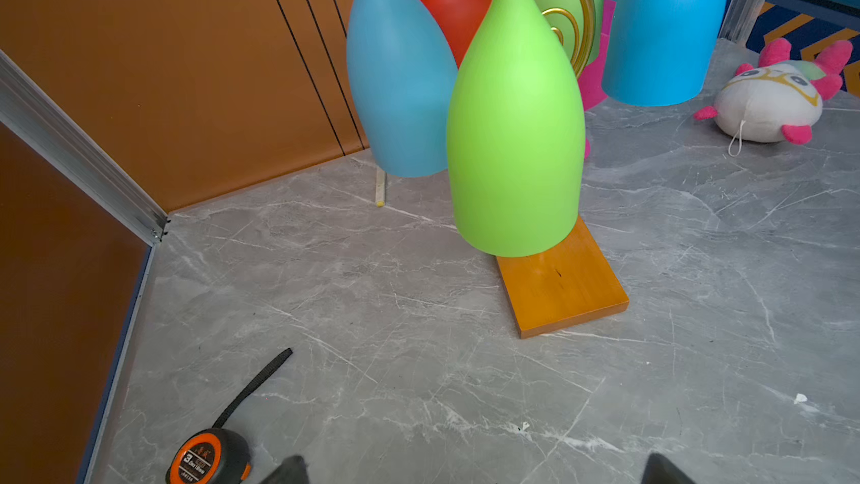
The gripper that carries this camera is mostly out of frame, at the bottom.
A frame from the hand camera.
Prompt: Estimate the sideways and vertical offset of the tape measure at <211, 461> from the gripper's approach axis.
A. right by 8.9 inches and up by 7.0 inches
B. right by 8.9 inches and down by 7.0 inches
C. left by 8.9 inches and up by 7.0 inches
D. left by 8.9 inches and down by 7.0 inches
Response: D.

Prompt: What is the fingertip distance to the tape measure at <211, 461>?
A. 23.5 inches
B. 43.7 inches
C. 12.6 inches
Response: C.

